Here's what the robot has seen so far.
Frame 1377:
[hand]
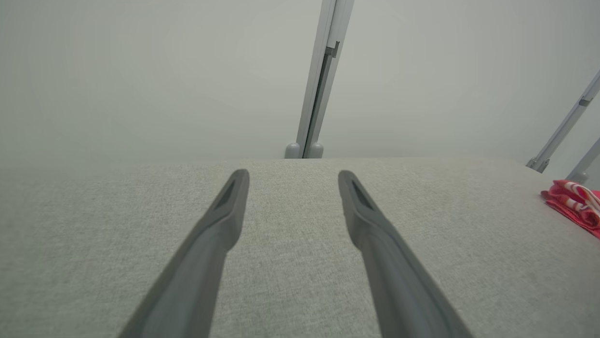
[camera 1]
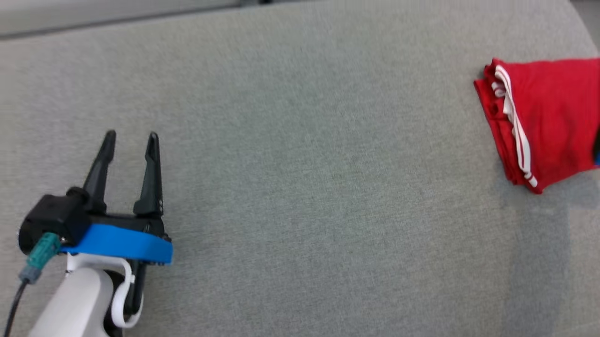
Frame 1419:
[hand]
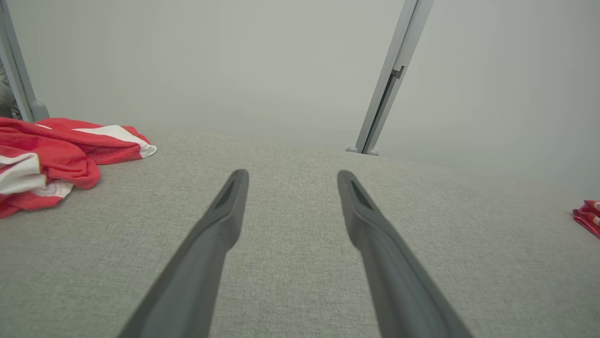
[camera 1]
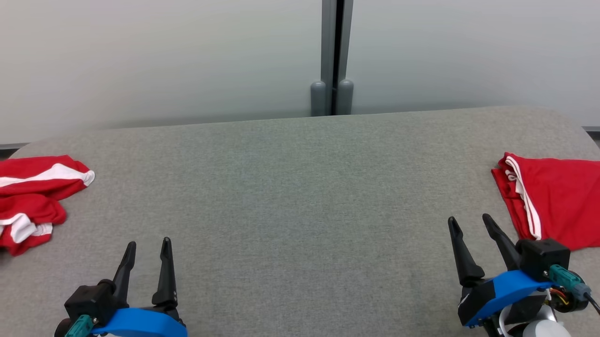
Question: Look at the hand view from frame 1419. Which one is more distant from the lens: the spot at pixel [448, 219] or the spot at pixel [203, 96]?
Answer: It's the spot at pixel [203, 96].

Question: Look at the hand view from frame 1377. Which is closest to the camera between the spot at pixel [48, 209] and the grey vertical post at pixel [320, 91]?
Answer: Going with the spot at pixel [48, 209].

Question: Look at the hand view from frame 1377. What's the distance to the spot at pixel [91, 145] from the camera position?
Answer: Around 49.5 cm.

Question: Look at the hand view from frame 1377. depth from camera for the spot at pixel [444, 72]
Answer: Its depth is about 63.0 cm.

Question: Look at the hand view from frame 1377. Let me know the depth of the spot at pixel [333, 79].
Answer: It's roughly 56.7 cm from the lens.

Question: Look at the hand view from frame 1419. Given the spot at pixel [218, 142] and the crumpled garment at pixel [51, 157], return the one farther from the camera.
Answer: I think the spot at pixel [218, 142].

